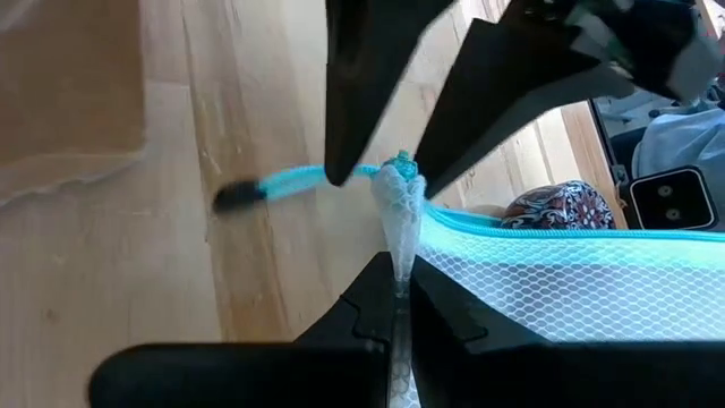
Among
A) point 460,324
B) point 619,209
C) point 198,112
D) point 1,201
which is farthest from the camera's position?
point 619,209

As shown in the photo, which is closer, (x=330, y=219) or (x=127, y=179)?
(x=127, y=179)

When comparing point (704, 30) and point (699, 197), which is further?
point (699, 197)

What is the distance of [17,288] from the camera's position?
0.100 metres

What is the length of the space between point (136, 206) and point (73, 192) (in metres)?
0.017

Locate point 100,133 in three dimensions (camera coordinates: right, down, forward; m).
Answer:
(-0.087, -0.024, 0.119)

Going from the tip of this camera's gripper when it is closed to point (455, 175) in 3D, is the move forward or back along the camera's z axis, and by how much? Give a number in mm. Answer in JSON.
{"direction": "forward", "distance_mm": 23}

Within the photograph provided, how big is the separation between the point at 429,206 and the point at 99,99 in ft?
0.462

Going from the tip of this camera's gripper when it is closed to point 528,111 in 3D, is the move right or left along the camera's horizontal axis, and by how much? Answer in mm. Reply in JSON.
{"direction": "right", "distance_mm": 44}

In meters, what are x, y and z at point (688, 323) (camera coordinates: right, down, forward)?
(0.145, 0.052, 0.163)

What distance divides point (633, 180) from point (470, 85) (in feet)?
0.783

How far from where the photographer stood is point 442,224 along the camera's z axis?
17.0 cm

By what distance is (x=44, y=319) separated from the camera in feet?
0.332

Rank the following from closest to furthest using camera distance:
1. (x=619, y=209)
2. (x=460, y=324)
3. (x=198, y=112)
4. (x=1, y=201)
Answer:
1. (x=460, y=324)
2. (x=1, y=201)
3. (x=198, y=112)
4. (x=619, y=209)

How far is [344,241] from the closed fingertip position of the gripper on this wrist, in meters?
0.051

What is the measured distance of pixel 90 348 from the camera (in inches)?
4.12

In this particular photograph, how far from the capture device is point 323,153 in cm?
16.3

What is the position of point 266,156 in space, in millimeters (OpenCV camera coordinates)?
(-40, -20, 148)

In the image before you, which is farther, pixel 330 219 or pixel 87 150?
pixel 330 219

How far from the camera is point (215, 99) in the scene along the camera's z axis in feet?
0.467

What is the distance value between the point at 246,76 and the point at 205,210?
6.0 cm

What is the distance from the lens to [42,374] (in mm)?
98

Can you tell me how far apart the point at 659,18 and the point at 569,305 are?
0.113 meters

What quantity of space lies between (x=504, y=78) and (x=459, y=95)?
1.8cm

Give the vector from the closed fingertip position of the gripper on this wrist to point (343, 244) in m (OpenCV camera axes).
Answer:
(-0.019, -0.003, 0.047)

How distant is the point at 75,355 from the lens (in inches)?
4.04

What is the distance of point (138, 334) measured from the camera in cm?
11.1
